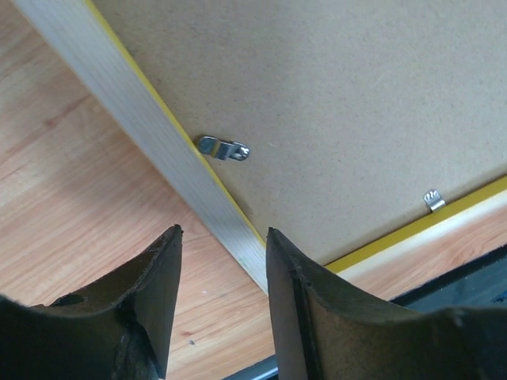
Along the gripper's pointing direction, the small metal clip near 221,150 lies ahead of the fingertips by 0.02m.
